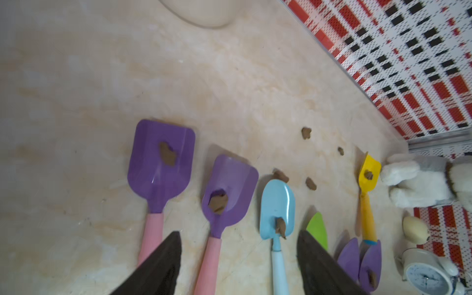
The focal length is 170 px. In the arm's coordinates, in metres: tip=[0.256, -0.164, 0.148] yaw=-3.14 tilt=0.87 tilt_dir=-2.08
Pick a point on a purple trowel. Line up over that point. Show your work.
Purple trowel: at (158, 180)
Going straight down, the gripper lands at: (183, 214)
Error right in the image ≈ -0.033 m
Error up in the image ≈ 0.038 m
Image right, in the arm's axes = (cos(yaw), sin(yaw)) = (cos(-3.14), sin(-3.14)) = (-1.000, -0.002)
Image up, in the arm's axes = (-sin(yaw), cos(yaw)) = (0.002, -1.000)
Move = error right × image right + error up × image up = -0.033 × (-1.000, -0.002) + 0.038 × (0.002, -1.000) = (0.033, -0.038) m
New position = tip + move = (0.256, -0.164) + (0.033, -0.038) = (0.289, -0.202) m
Length of the move = √(0.033² + (-0.038)²) = 0.050 m
Already lined up (within 0.02 m)? 0.050 ≥ 0.02, so no
